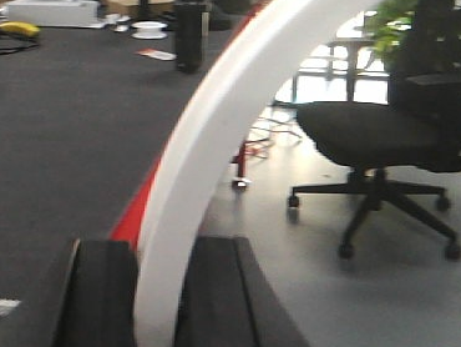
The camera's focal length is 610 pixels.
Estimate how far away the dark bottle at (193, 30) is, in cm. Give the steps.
Physical span ≈ 7.9 cm
Edges: (175, 30), (207, 30)
Span in pixels = 207 - 175 = 32 px
Depth = focal length × physical span / span in pixels = 610 × 7.9 / 32 = 150.6 cm
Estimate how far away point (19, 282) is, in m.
0.726
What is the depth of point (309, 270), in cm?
199.6
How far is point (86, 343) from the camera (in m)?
0.088
